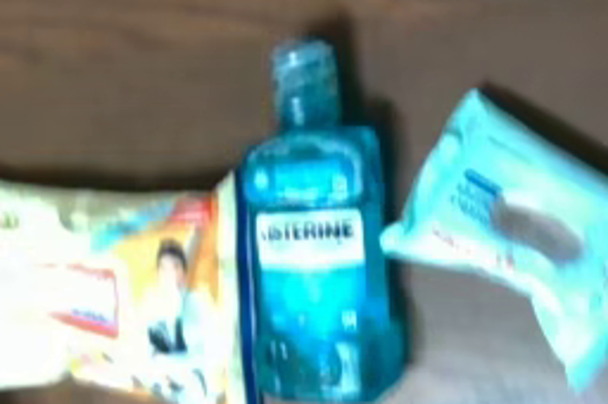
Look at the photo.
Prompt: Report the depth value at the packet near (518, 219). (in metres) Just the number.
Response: 0.329

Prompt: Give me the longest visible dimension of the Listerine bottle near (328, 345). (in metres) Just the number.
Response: 0.173

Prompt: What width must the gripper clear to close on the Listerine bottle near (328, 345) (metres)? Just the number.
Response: 0.064

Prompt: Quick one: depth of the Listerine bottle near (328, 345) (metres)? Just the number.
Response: 0.373

